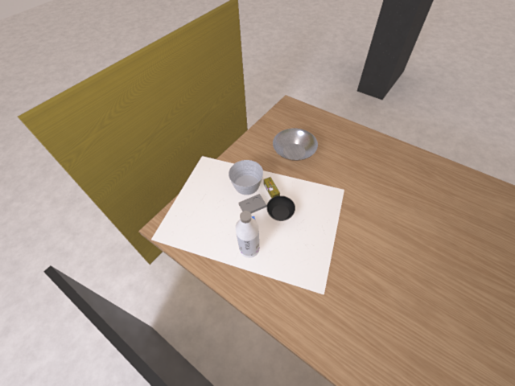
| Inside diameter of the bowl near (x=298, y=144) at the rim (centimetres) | 17.0 |
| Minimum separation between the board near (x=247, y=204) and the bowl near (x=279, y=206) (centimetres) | 1.0 |
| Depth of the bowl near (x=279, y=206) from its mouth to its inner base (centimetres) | 3.1 |
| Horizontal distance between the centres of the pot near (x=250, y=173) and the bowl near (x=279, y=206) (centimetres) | 16.8 |
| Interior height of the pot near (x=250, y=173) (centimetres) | 6.6 |
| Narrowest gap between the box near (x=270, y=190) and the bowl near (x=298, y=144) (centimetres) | 9.4 |
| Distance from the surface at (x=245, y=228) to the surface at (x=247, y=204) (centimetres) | 23.1 |
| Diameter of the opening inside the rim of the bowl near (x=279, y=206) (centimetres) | 9.2 |
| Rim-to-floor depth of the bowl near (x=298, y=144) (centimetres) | 4.3 |
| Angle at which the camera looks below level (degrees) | 54 |
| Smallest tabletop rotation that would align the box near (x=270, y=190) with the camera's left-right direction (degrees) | 67 |
